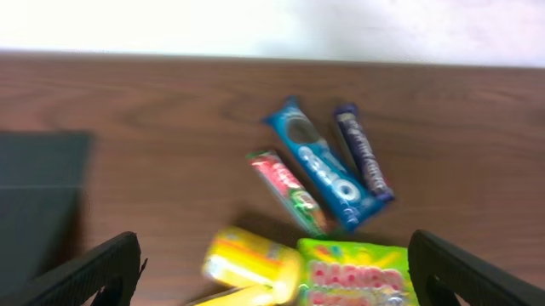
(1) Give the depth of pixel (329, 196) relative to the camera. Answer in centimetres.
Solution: 32.9 cm
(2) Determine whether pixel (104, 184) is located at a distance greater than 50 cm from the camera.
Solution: nope
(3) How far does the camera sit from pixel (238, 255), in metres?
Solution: 0.277 m
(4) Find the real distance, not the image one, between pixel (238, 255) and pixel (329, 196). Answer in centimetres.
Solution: 12.6 cm
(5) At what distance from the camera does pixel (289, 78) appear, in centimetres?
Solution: 41.7 cm
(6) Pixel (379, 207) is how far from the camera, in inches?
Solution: 13.0 in
